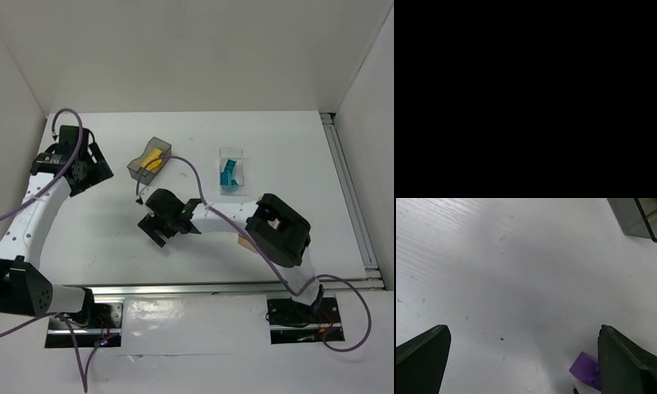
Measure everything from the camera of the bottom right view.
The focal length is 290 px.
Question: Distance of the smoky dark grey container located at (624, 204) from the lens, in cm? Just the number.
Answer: 28.7

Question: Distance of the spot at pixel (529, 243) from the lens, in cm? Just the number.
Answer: 31.9

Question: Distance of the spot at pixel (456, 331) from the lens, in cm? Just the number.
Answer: 33.1

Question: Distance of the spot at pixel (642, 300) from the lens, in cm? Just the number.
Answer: 35.8

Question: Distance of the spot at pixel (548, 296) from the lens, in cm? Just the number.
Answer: 33.8

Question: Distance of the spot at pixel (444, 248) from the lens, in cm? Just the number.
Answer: 30.6

